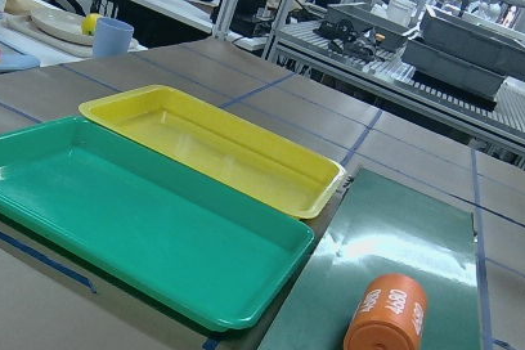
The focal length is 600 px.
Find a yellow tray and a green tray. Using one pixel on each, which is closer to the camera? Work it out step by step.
Yellow tray: pixel (192, 131), depth ~ 90.3 cm
Green tray: pixel (194, 243), depth ~ 60.1 cm
Comparison: 60.1 < 90.3
Answer: green tray
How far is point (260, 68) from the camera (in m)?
1.490
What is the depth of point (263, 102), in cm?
121.1
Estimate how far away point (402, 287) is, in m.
0.424
